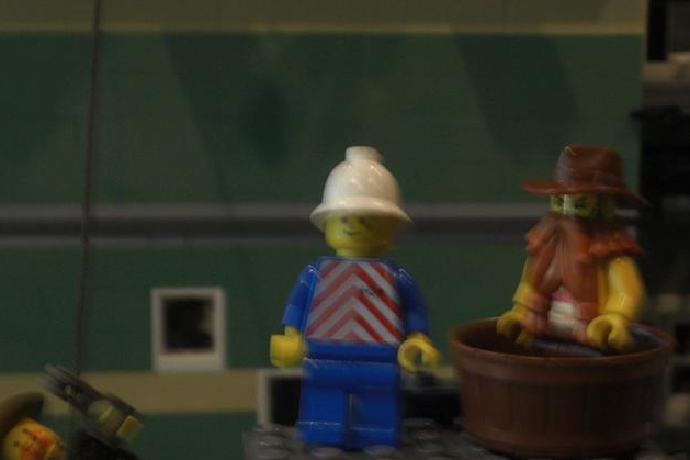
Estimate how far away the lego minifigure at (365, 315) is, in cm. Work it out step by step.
Opposite edges: (333, 168), (395, 446)
Real span: about 4.3 cm
Span in the image = sqrt((395 - 333)^2 + (446 - 168)^2) = 285 px
Focal length: about 2030 px
Depth = focal length * real span / span in the image = 2030 * 4.3 / 285 = 30.6 cm
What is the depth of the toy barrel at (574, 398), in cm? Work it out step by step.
Opposite edges: (452, 357), (669, 369)
Real span: about 3.4 cm
Span in the image = sqrt((669 - 452)^2 + (369 - 357)^2) = 217 px
Depth = focal length * real span / span in the image = 2030 * 3.4 / 217 = 31.8 cm
